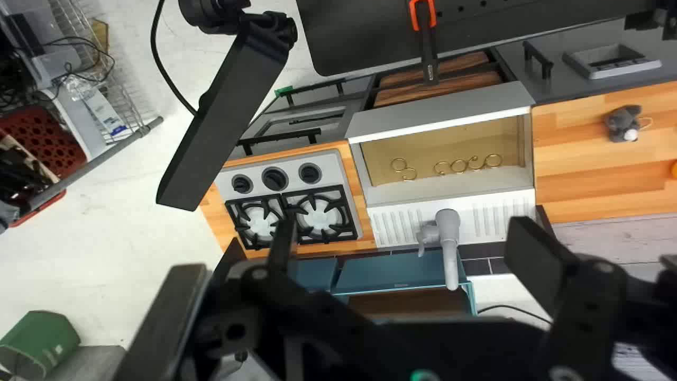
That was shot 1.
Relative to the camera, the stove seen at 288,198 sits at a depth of 0.9 m.
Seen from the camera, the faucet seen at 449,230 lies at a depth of 0.8 m.
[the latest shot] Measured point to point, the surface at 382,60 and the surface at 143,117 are 1.4 m apart.
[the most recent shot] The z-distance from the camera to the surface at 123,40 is 1.4 m.
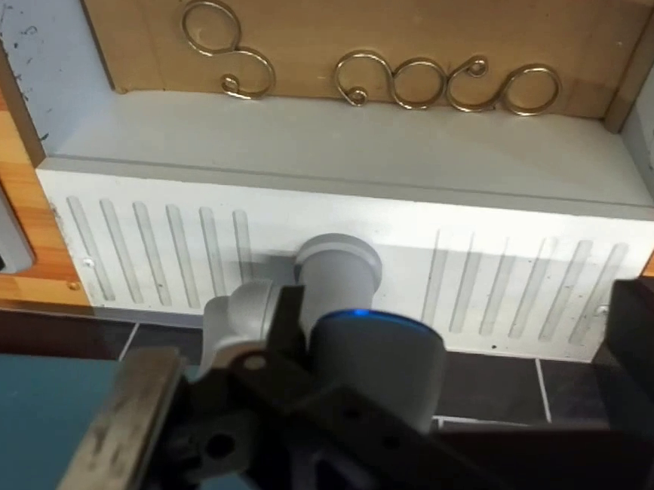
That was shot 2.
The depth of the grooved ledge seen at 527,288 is 0.3 m.
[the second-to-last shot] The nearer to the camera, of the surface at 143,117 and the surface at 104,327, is the surface at 143,117.
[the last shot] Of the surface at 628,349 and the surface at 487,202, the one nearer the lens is the surface at 628,349.
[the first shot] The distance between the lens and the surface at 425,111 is 0.8 m.
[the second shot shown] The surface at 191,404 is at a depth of 0.1 m.
